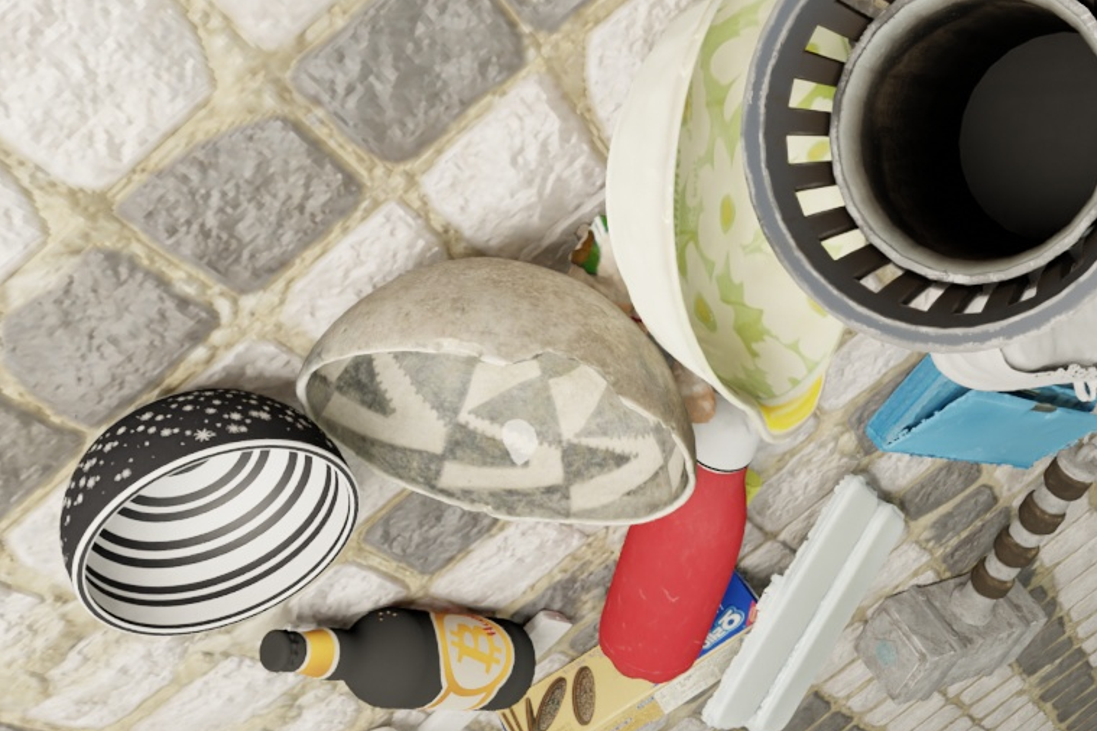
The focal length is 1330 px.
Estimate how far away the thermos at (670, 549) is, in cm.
84.0
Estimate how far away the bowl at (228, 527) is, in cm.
57.4
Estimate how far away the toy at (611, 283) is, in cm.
64.0
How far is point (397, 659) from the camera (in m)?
0.745
